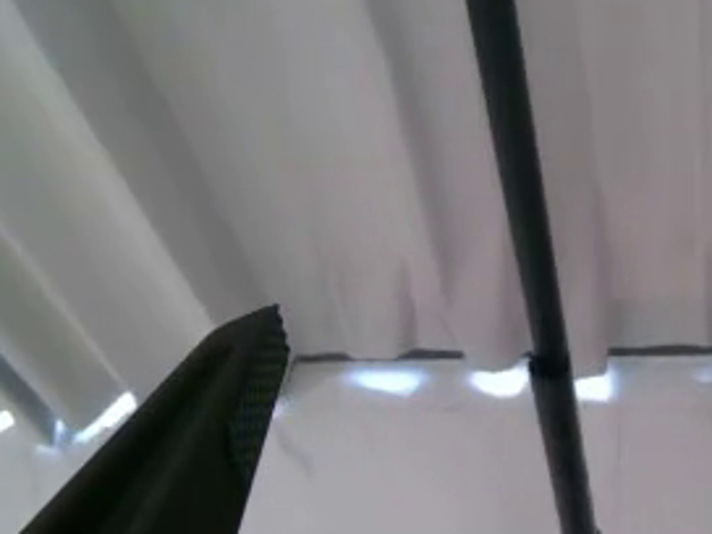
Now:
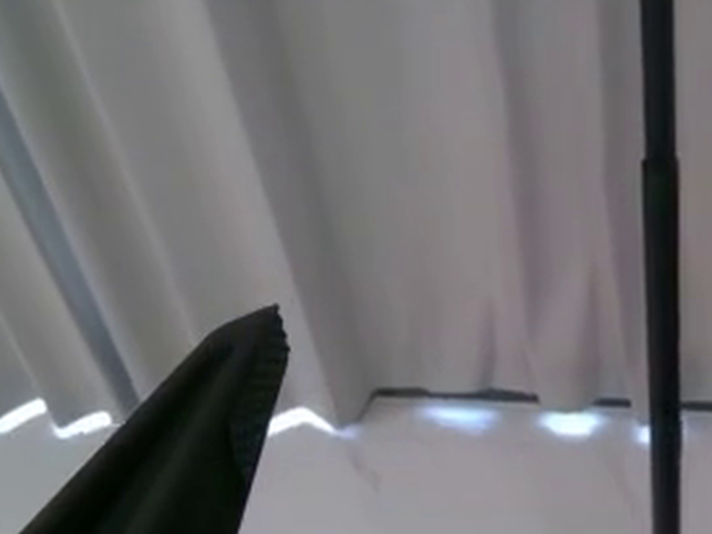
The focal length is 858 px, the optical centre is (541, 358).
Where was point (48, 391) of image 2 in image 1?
out of view
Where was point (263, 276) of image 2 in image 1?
[144, 265]
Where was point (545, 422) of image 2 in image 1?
[473, 381]
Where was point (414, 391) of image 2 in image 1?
[336, 356]
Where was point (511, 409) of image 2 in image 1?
[438, 368]
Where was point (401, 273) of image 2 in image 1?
[301, 245]
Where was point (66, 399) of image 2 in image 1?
out of view
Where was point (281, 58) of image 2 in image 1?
[122, 36]
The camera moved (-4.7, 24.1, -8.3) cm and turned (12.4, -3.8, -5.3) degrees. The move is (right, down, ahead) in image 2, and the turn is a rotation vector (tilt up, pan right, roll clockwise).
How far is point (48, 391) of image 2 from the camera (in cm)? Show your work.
Match in image 1: out of view, so can't triangulate
Estimated depth ≈ 157.3 cm
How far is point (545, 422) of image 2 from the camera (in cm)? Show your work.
Match in image 1: (473, 381)
Lens distortion: small
Without the rotation = (473, 381) rotated by (-12.4, 3.8, 5.3) degrees = (518, 566)
Parallax in y = 566 − 422 = 144 px
Pixels from centre = 566 − 358 = 208 px
Depth = (focal length × move down − pixels from centre × move ahead) / parallax = (858 × 24.1 − 208 × (-8.3)) / 144 = (20677.8 − (-1726.4)) / 144 = 22404.2 / 144 = 155.6 cm
